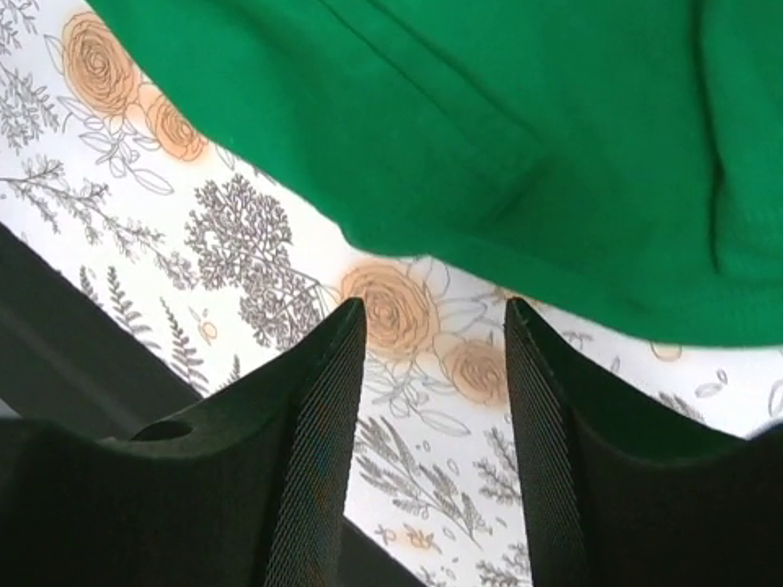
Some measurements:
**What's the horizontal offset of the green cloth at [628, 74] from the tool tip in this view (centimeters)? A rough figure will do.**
right: 5

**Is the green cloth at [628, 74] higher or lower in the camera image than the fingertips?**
higher

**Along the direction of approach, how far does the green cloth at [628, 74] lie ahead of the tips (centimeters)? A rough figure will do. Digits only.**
6

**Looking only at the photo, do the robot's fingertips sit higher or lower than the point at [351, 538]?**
higher

